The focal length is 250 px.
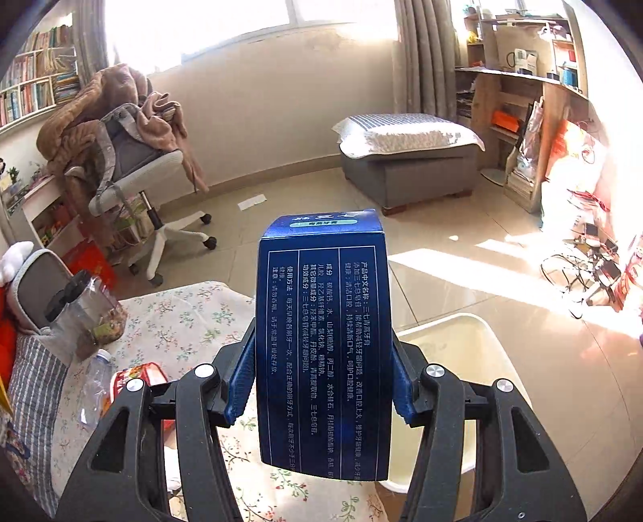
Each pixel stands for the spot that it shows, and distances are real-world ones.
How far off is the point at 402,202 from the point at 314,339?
1.055 meters

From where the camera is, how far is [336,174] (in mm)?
1553

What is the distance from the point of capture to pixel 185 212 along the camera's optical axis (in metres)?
1.576

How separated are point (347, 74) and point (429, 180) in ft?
3.140

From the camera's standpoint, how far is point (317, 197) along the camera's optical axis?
1.329 metres

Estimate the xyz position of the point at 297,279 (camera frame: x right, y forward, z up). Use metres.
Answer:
(-0.010, 0.102, -0.007)

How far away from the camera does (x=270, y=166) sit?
1.645m

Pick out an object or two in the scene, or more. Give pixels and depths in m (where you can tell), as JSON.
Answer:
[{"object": "cream bin", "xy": [454, 349], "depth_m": 0.369}, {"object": "grey ottoman", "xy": [410, 161], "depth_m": 0.922}, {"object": "empty plastic bottle", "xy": [95, 382]}, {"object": "dark blue toothpaste box", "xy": [324, 341], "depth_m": 0.095}]

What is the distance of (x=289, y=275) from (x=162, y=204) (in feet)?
6.657

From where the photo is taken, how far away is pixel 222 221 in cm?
132.2

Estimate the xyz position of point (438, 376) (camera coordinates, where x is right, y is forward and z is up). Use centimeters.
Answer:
(4.0, 7.1, -3.9)

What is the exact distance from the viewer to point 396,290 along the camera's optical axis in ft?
2.425

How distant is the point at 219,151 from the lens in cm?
151.6

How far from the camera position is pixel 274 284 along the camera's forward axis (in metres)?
0.103

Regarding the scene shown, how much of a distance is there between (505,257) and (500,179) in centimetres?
83.5

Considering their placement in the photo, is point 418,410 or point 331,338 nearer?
point 418,410

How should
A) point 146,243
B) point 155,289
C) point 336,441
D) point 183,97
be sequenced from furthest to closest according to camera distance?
point 183,97 > point 146,243 > point 155,289 > point 336,441

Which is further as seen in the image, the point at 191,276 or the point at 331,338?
the point at 191,276
